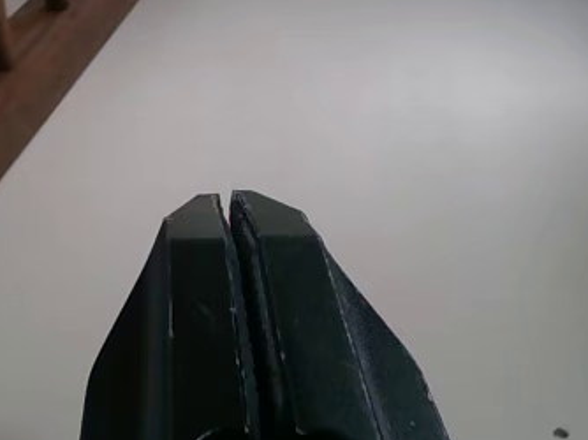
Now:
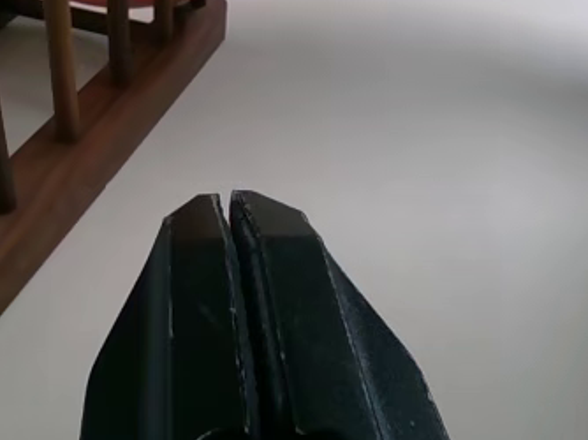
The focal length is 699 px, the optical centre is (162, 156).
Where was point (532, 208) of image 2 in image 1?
[503, 117]
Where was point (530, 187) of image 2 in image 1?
[499, 96]
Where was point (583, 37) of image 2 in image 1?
out of view
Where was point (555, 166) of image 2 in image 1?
[522, 74]
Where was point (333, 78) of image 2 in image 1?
out of view
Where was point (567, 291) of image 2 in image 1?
[546, 198]
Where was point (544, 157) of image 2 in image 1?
[511, 65]
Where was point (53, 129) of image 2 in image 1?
out of view
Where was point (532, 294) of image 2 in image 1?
[510, 203]
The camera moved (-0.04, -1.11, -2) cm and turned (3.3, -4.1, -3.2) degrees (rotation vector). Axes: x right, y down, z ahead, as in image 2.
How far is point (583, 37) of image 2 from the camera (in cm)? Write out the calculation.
In image 1: out of view, so can't triangulate
Depth by eye ≈ 32.4 cm
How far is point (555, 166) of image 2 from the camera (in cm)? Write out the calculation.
In image 1: (522, 74)
Lens distortion: small
With the camera's turn undone = (522, 74) rotated by (-3.3, 4.1, 3.2) degrees = (589, 134)
Disparity in x = 589 − 555 = 34 px
Pixels from centre = 589 − 162 = 427 px
Depth = (focal length × move right − pixels from centre × move ahead) / disparity = (699 × (-0.04) − 427 × (-2)) / 34 = (-27.96 − (-854)) / 34 = 826.04 / 34 = 24.3 cm
